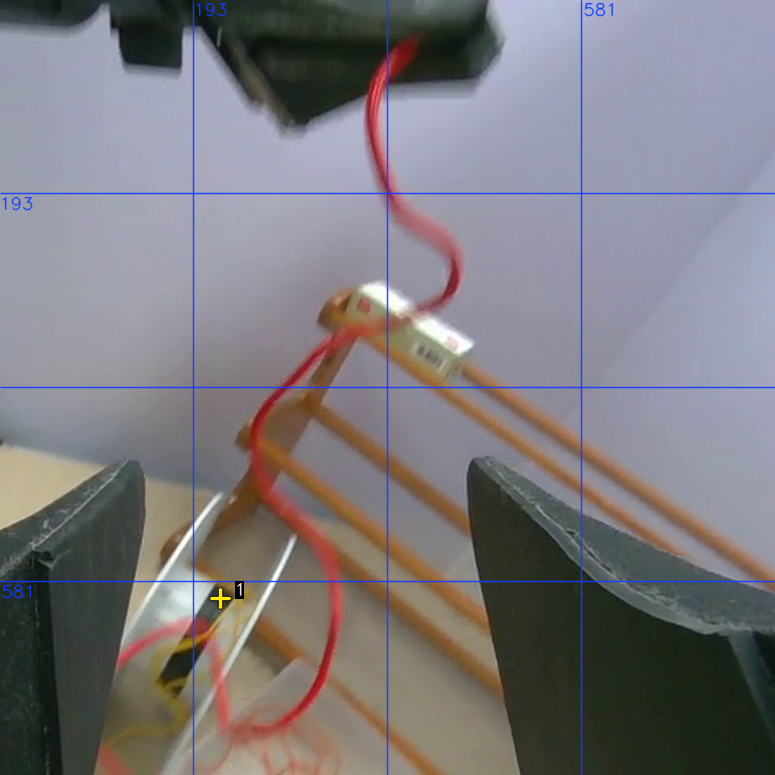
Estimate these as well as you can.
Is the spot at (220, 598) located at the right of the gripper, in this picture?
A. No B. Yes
A.
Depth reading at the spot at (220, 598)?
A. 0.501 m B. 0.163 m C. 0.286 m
A.
